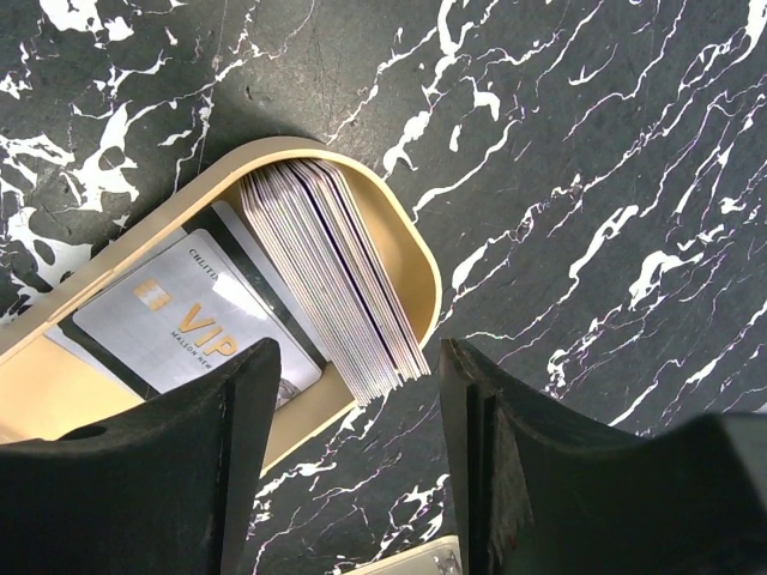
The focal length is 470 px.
Determine the left-right offset of the oval tan tray at pixel (54, 394) from the fingertips. I need it in centimeters. Leave out the unit. Positive means right.
-12.6

What is the forward (approach-axis) distance from the jaw tips to the oval tan tray at pixel (54, 394) in centimeters? Leave out the unit.
0.8

